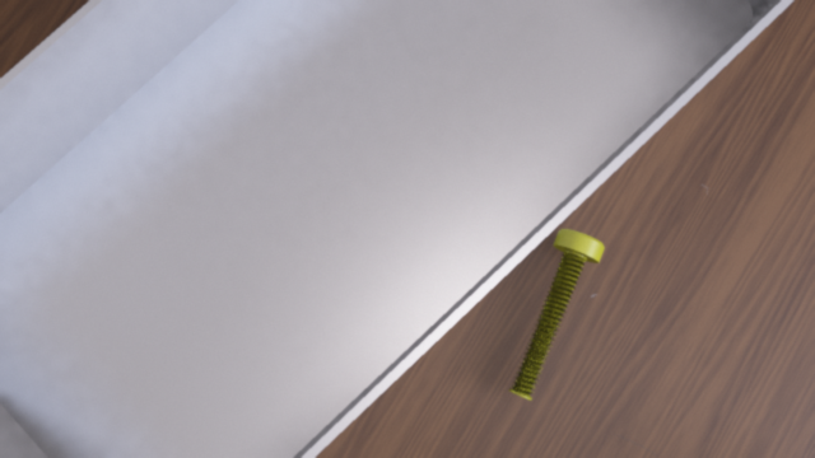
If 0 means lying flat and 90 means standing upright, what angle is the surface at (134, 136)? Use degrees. 0°
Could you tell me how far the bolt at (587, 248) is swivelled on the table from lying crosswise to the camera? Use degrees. 67°
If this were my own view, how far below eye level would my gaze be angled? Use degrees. 84°
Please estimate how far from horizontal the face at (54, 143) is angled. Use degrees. 90°
